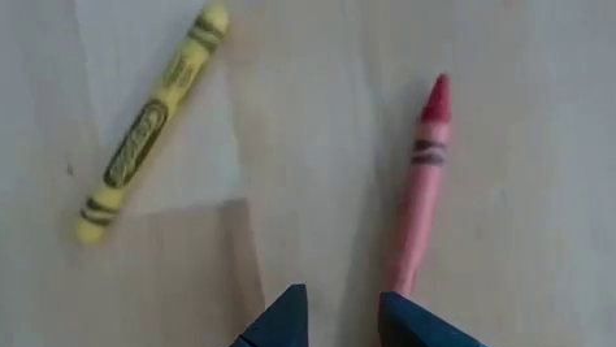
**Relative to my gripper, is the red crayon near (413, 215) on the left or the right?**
Right, no doubt.

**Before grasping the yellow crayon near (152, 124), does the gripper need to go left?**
yes

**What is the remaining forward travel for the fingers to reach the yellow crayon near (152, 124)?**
3.0 centimeters from the fingertips.

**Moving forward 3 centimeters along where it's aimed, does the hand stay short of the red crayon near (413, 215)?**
no

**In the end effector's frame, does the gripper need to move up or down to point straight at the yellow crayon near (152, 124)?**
You'd move up.

